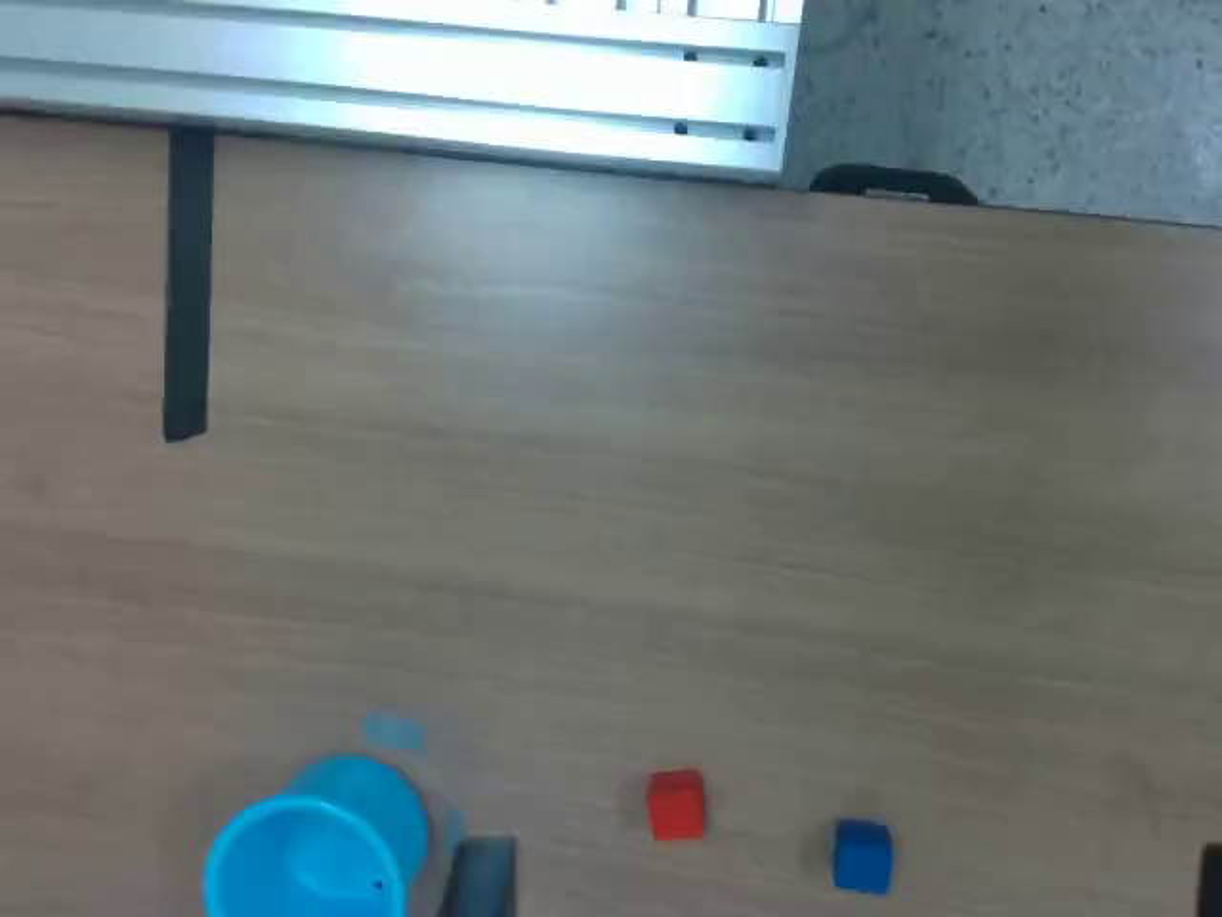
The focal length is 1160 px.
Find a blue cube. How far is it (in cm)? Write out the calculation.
Position in the image: (862, 854)
Edges: (831, 853), (894, 859)
Span in pixels = √((894 - 831)² + (859 - 853)²) = 63 px
Real span ≈ 3.0 cm
Distance from the camera = focal length × real span / span in pixels = 1160 × 3.0 / 63 = 55.2 cm
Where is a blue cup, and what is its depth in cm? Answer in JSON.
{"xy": [317, 851], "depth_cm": 63.2}
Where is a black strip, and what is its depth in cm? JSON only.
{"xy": [188, 287], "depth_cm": 59.4}
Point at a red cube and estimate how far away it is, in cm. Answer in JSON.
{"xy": [673, 805], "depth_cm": 58.4}
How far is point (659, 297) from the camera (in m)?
0.57
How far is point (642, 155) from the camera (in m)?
0.50
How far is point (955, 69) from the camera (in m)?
1.17
